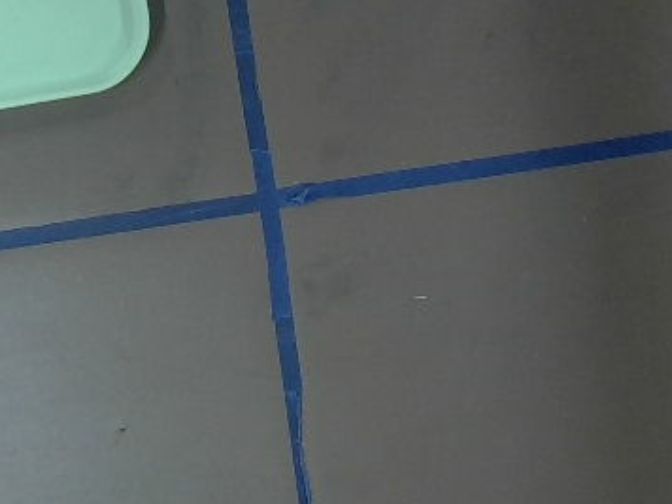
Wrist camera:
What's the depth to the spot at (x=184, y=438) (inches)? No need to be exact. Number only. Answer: 18
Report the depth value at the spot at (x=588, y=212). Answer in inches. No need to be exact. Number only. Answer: 19
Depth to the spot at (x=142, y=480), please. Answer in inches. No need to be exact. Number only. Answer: 18
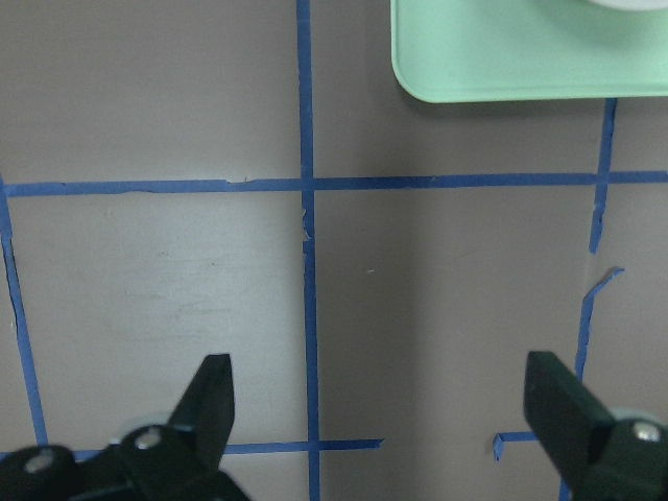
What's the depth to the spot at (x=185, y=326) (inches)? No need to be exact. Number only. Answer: 16
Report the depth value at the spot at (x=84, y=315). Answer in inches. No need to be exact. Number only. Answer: 16
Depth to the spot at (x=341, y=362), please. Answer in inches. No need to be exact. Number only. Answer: 17
